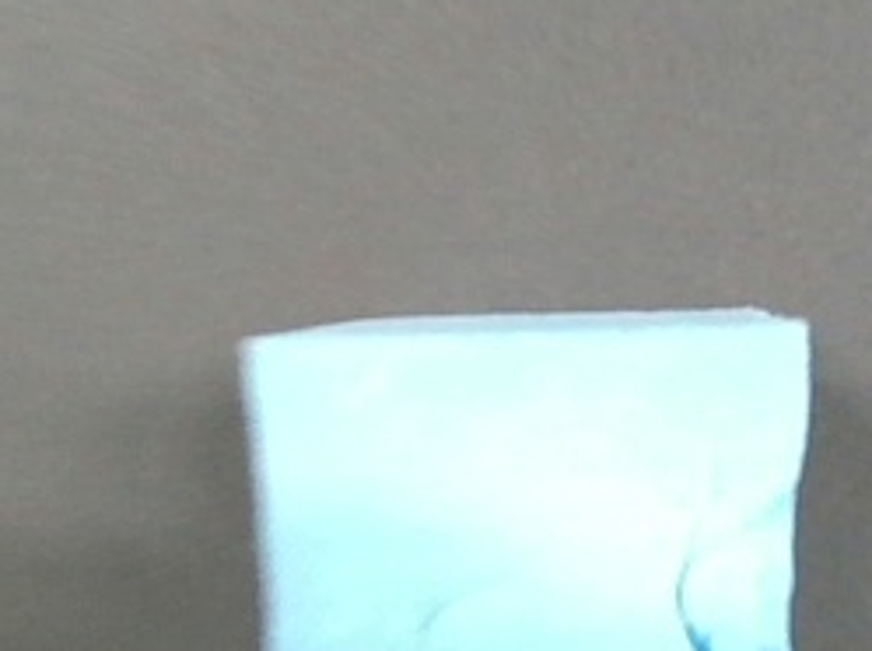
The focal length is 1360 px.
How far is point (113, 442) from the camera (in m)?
0.200
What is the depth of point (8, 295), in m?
0.198
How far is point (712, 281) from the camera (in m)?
0.194
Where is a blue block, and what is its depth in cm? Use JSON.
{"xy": [527, 516], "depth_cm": 15.6}
